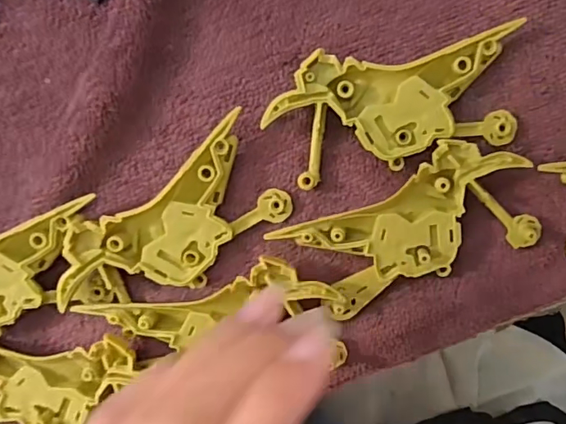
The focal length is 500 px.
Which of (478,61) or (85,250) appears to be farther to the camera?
(85,250)

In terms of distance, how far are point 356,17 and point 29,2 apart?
0.134m

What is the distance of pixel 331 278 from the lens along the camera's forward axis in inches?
8.60

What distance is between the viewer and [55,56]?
228mm

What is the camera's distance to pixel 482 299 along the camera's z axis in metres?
0.208

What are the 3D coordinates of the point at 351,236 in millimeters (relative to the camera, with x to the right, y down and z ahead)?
(31, 10, 212)

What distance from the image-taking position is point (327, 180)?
21.5 cm

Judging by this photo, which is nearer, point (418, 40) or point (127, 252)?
point (418, 40)

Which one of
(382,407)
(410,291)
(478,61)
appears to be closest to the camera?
(478,61)

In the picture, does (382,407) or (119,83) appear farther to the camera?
(382,407)

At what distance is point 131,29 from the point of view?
0.680 feet

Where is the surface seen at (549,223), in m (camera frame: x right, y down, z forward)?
(0.115, 0.005, 0.198)

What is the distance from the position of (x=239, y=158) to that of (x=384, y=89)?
68 millimetres

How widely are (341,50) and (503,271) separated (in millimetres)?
117

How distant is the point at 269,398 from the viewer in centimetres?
13.1

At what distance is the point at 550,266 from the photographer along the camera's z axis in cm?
20.1

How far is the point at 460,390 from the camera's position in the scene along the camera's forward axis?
0.341 m

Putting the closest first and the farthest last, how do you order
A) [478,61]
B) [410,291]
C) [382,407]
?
[478,61], [410,291], [382,407]

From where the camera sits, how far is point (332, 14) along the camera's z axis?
8.05 inches

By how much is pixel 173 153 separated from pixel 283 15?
75 mm

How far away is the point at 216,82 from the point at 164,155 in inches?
1.52

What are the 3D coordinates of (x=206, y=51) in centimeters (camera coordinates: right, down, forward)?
(-3.0, -6.7, 21.5)
